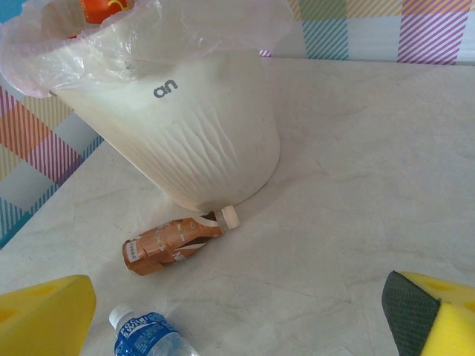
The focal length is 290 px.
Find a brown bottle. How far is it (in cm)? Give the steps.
Pixel: (165, 245)
Edges: (125, 261), (236, 215)
Size in the image = √((236 − 125)² + (261 − 215)²) = 120 px
True size ≈ 16.1 cm
Distance from the camera = focal length × true size / size in the image = 290 × 16.1 / 120 = 38.9 cm
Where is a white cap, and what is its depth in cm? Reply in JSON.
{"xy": [121, 311], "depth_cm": 36.5}
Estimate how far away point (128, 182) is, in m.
0.577
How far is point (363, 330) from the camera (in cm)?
30.2
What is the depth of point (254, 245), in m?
0.403
